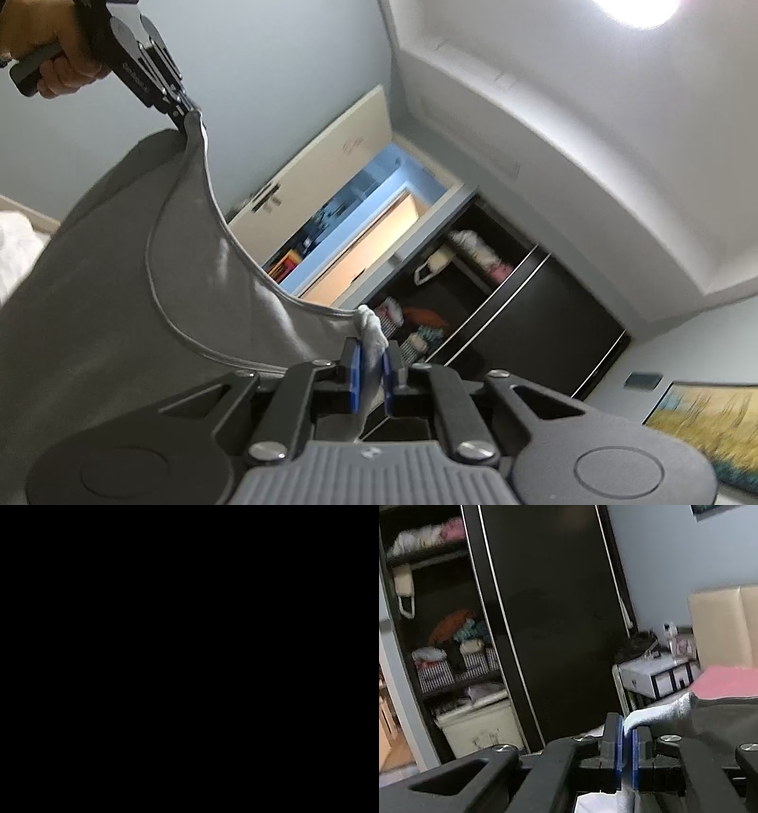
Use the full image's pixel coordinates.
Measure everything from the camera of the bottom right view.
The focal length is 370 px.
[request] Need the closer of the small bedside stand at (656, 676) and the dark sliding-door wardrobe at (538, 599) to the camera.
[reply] The small bedside stand is the nearer one.
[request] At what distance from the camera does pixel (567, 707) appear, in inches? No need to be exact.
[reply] It's about 113 inches away.
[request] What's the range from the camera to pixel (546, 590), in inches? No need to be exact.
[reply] It's 110 inches away.
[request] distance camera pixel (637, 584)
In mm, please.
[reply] Roughly 2849 millimeters.
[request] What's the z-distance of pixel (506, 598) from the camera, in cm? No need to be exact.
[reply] Pixel (506, 598) sits about 272 centimeters away.
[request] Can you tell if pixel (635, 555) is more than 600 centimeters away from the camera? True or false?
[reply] false
